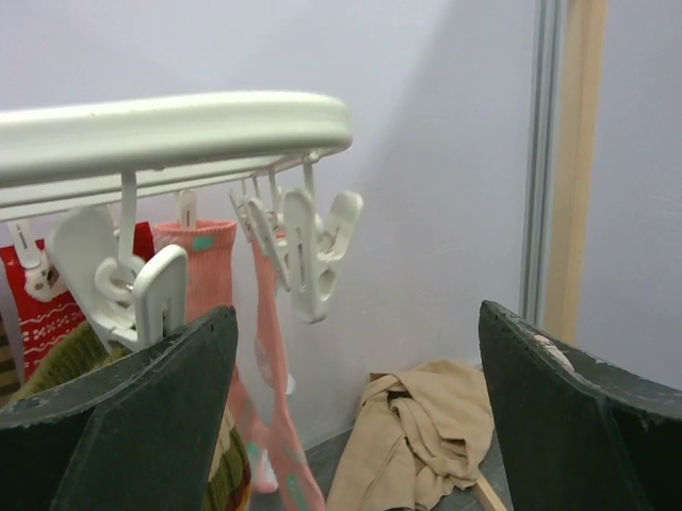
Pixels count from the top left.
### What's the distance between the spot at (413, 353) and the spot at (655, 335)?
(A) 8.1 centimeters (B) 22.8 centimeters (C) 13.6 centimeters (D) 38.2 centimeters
(D)

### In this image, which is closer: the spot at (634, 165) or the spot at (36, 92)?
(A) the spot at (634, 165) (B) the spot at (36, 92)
(B)

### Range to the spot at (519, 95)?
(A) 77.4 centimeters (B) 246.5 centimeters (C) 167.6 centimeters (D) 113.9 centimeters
(A)

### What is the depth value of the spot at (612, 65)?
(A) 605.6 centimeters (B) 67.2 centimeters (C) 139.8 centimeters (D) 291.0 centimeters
(B)

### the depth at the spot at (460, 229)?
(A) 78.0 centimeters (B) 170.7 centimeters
(A)

